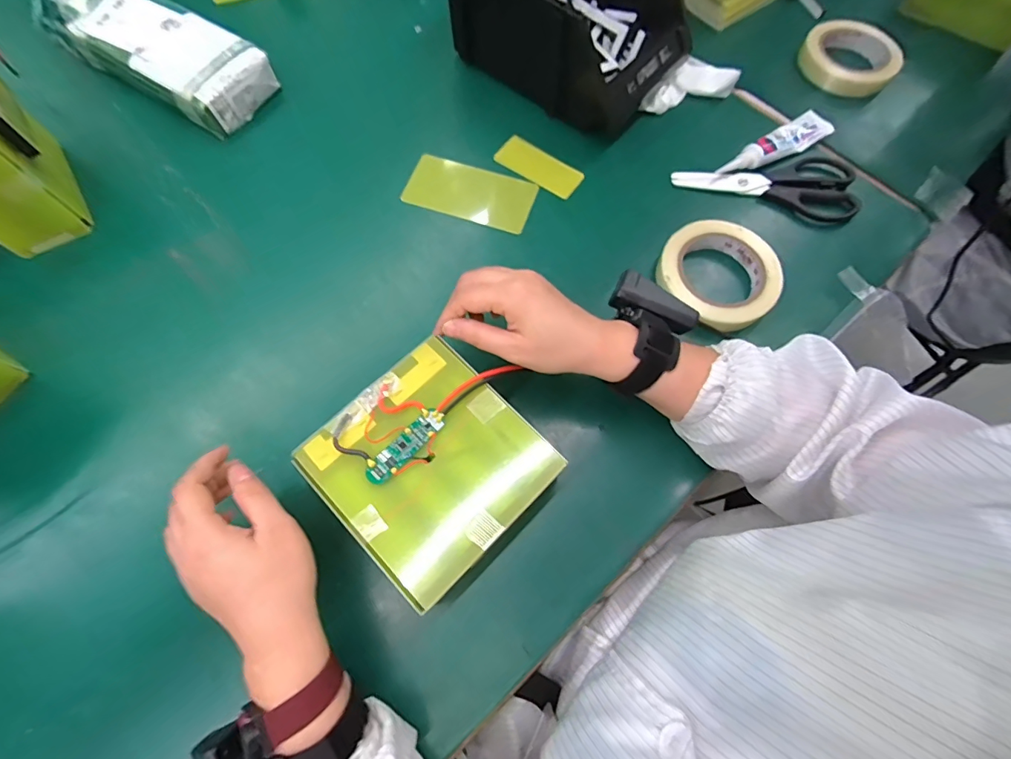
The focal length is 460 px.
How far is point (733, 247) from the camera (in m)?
0.442
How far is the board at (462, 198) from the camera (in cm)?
49.8
